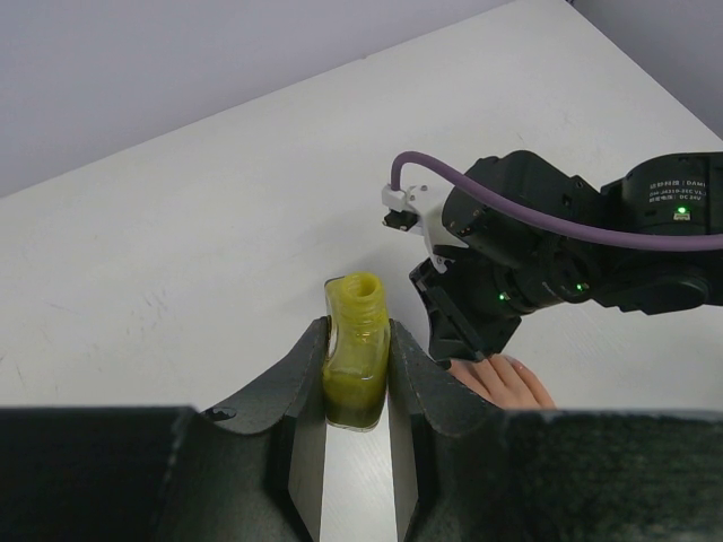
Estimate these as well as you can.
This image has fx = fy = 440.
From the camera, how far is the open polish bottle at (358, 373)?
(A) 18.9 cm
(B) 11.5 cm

(B) 11.5 cm

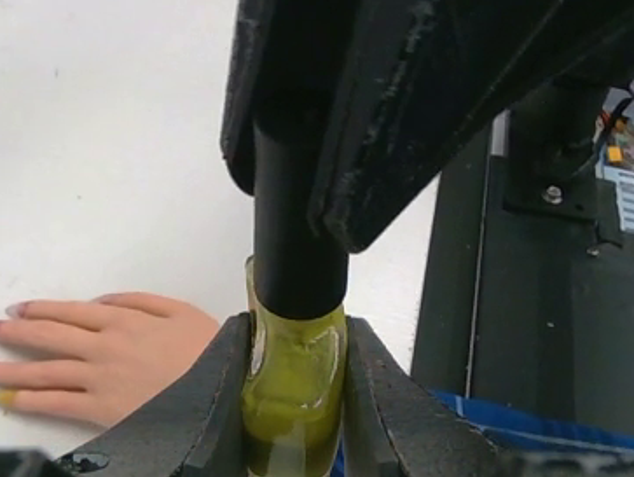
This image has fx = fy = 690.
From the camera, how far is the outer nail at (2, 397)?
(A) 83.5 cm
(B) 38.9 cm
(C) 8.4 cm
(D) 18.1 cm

(B) 38.9 cm

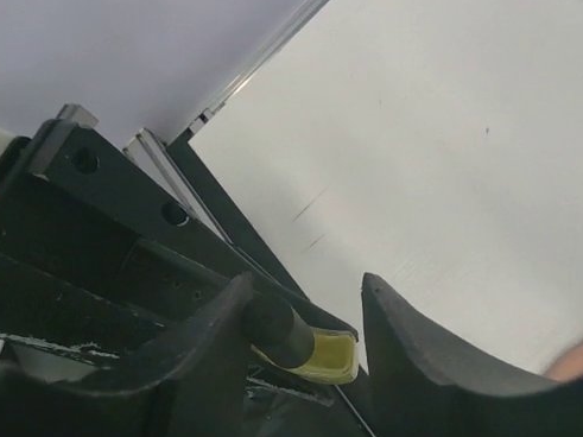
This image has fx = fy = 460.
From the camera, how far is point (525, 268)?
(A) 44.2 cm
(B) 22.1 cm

(A) 44.2 cm

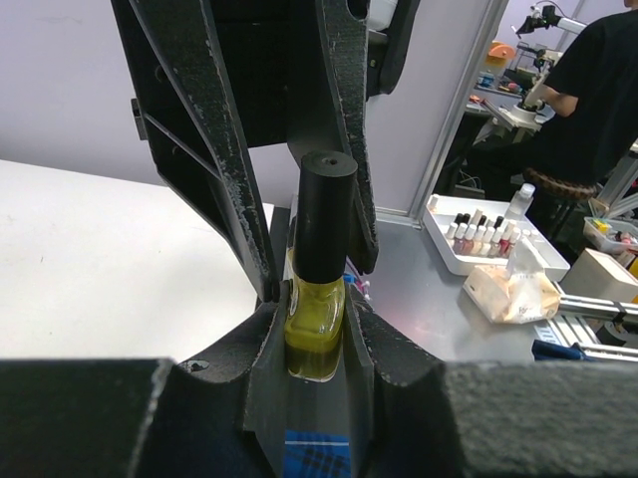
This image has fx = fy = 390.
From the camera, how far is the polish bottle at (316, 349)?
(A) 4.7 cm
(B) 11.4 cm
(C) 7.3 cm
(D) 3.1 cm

(B) 11.4 cm

